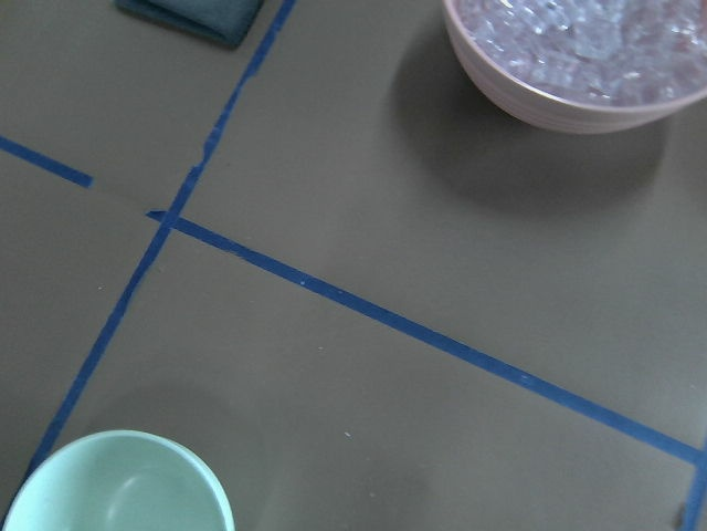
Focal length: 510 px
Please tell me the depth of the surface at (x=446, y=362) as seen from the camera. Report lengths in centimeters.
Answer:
34.7 centimeters
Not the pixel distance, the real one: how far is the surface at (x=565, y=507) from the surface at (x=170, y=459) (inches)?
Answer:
10.1 inches
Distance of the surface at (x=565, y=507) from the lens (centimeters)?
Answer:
32.3 centimeters
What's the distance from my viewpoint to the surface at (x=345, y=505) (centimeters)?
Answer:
33.2 centimeters
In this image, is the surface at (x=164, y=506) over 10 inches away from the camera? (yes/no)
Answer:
yes
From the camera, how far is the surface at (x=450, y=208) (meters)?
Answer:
0.371 meters
